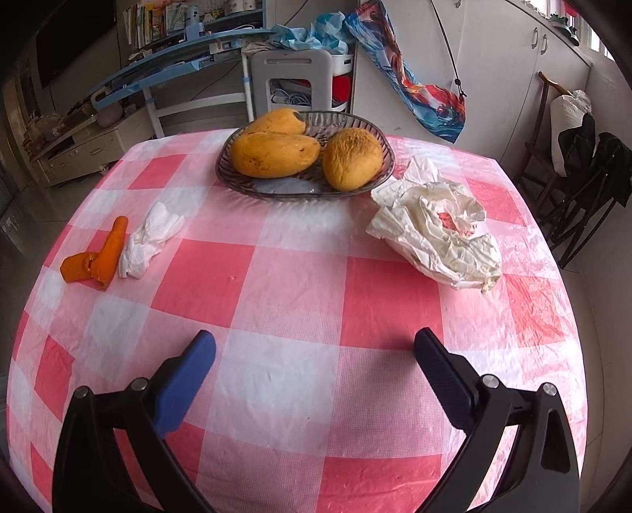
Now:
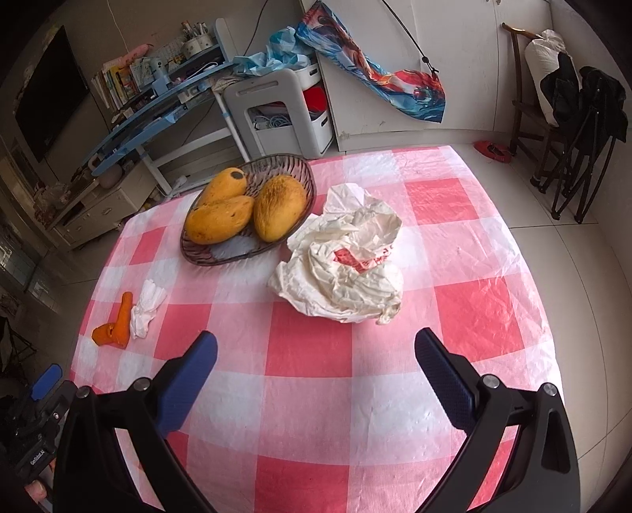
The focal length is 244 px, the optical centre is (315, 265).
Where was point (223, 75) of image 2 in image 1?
[256, 40]
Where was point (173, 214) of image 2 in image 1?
[199, 144]
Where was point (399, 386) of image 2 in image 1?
[486, 362]
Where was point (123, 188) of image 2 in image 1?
[119, 130]
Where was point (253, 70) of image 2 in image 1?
[291, 42]
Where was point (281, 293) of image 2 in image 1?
[400, 237]
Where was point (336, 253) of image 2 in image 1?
[438, 215]
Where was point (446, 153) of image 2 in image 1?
[495, 165]
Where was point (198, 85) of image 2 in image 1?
[232, 40]
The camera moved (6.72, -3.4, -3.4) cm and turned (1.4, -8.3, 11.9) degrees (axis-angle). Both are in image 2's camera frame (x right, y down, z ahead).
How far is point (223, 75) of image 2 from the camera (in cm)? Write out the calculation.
Match in image 1: (256, 40)
Lens distortion: too large to triangulate
Estimated depth ~ 73.1 cm
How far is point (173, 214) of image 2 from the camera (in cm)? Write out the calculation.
Match in image 1: (199, 144)
Lens distortion: too large to triangulate
Estimated depth ~ 27.4 cm
